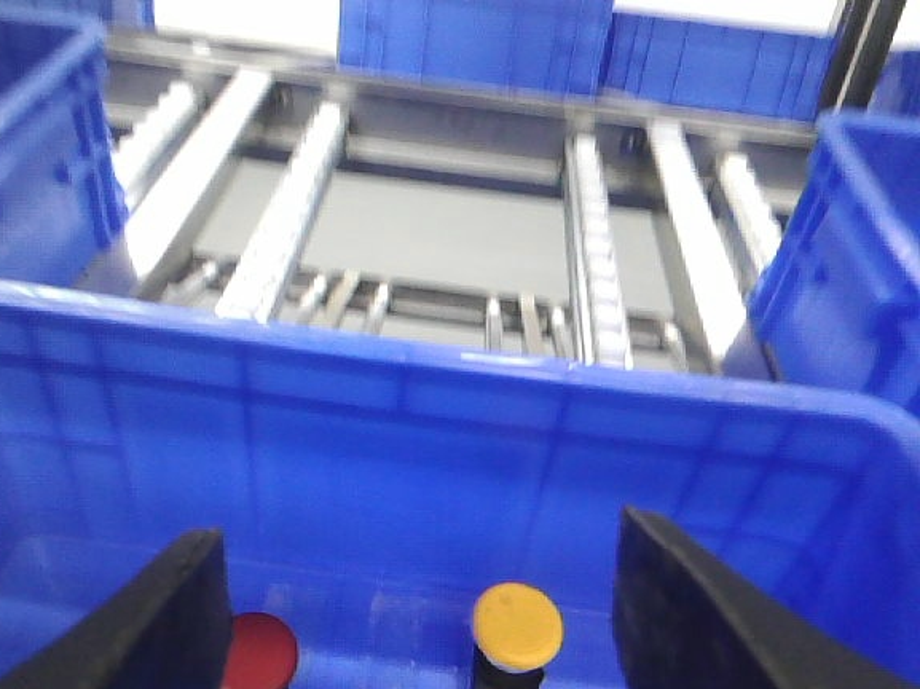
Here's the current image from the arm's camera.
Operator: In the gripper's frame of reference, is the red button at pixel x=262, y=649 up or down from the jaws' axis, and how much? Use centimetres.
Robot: 14.0 centimetres down
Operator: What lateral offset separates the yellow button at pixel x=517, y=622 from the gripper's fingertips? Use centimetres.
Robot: 4.3 centimetres to the right
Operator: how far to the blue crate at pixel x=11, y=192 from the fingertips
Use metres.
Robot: 0.434 metres
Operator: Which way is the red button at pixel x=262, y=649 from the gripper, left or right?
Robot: left
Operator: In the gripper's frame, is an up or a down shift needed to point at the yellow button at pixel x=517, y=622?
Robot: down
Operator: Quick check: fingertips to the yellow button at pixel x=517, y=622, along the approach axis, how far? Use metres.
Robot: 0.165 metres
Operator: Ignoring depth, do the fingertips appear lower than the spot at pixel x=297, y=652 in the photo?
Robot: no
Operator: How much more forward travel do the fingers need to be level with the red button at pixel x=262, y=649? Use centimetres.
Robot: 15.0 centimetres
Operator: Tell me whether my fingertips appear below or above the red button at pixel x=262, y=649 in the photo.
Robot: above
